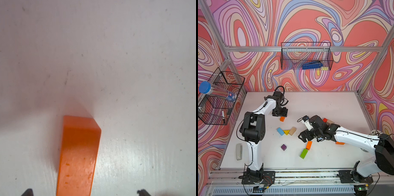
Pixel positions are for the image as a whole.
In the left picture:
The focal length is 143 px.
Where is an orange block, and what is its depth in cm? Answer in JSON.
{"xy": [78, 158], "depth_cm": 11.6}
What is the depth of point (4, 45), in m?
0.112
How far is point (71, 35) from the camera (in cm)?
11.6
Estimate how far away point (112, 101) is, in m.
0.134
